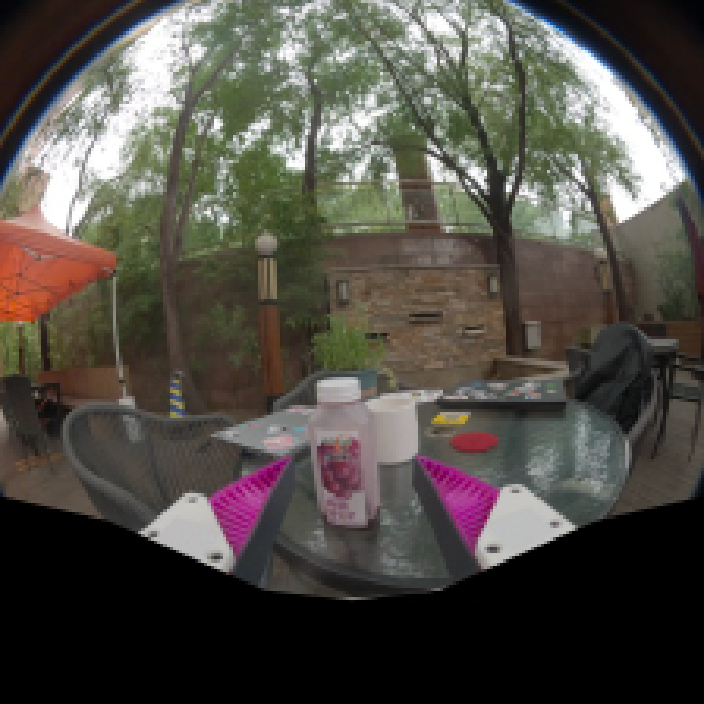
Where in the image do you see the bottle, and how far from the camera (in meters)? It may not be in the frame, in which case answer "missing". [341, 454], 0.2 metres
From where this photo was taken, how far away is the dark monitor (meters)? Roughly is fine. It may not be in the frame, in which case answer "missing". missing
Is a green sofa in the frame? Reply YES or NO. NO.
